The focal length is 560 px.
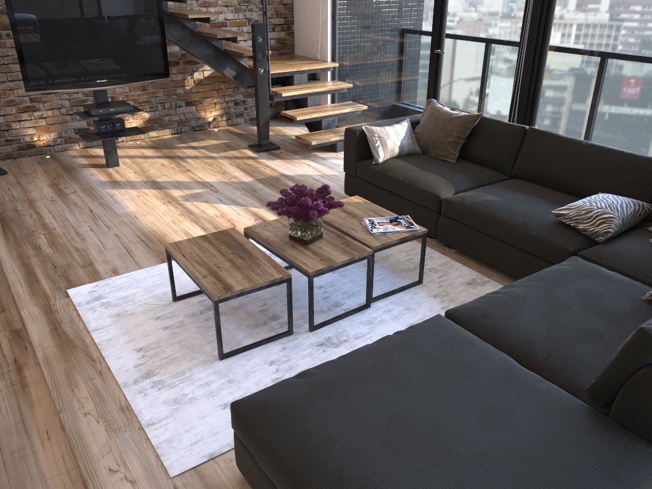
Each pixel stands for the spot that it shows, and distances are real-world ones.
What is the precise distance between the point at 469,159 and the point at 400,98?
1.61m

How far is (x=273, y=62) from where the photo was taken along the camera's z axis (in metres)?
6.25

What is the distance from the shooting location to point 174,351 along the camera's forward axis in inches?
107

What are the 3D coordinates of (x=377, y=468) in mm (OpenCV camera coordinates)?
(147, 617, 1615)

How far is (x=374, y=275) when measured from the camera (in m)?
3.41

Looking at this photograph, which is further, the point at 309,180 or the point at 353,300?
the point at 309,180

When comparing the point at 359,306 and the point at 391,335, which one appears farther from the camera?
the point at 359,306

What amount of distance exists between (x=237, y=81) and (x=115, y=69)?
143 centimetres

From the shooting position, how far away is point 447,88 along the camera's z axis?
5.09 m

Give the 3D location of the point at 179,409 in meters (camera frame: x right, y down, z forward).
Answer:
(-0.62, 0.66, 2.37)

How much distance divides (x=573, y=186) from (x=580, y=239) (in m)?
0.66

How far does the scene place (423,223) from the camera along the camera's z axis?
3.86 meters

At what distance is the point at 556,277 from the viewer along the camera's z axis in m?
2.63

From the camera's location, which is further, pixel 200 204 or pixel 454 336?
pixel 200 204

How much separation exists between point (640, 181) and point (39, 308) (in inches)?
137

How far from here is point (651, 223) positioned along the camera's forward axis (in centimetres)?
323

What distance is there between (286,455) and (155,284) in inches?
74.1

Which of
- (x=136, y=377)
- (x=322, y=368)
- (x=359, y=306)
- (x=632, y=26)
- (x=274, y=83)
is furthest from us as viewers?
(x=274, y=83)

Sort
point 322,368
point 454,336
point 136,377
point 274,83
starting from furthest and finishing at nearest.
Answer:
1. point 274,83
2. point 136,377
3. point 454,336
4. point 322,368

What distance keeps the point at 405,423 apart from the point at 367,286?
4.26 feet

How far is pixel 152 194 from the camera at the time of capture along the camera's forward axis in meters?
4.65

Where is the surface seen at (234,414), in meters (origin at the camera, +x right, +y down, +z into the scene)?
(-0.31, 0.54, 1.90)

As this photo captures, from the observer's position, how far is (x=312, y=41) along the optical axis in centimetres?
646
